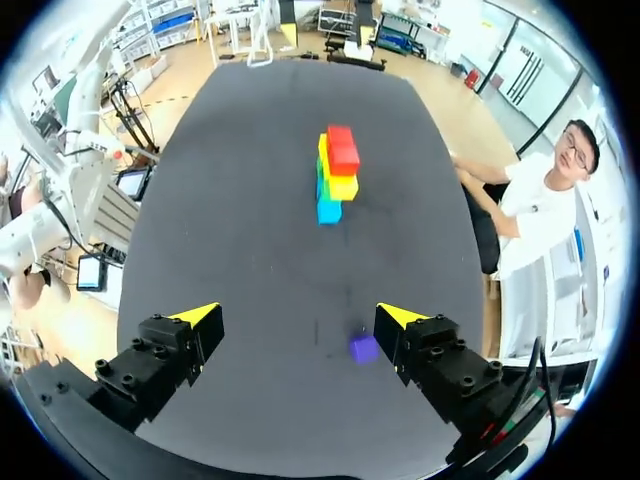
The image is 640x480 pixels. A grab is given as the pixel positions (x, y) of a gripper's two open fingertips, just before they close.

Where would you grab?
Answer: [[310, 163], [363, 160]]

